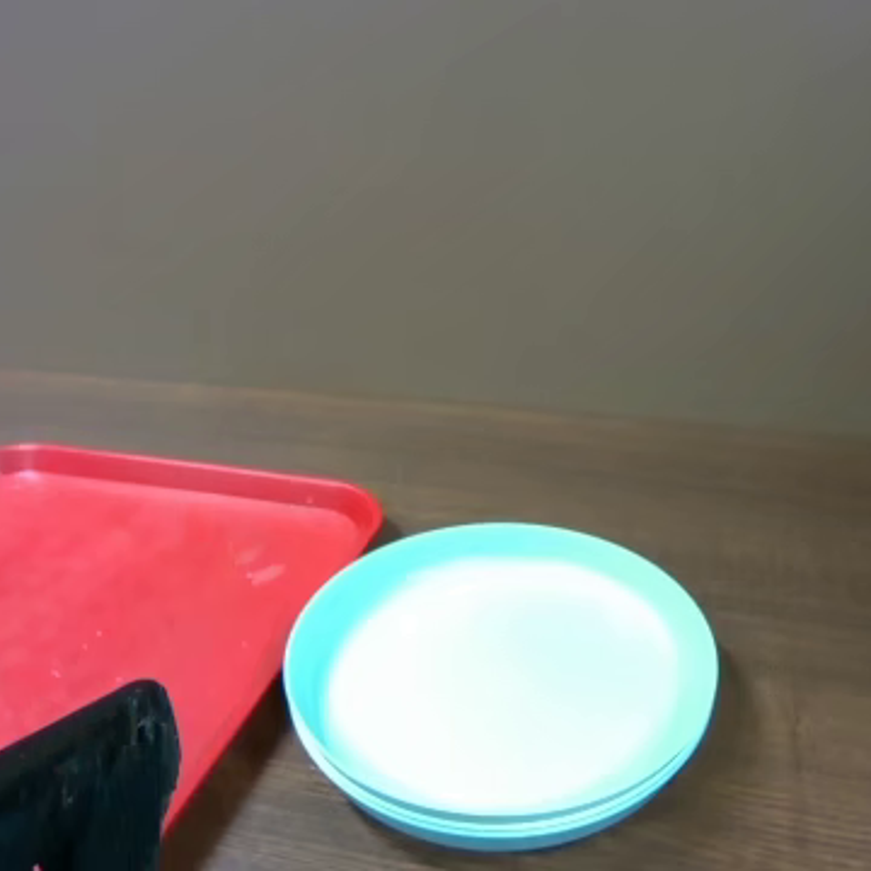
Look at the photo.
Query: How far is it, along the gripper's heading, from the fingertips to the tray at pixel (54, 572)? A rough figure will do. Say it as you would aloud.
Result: twenty-seven centimetres
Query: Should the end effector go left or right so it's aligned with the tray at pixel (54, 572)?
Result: left
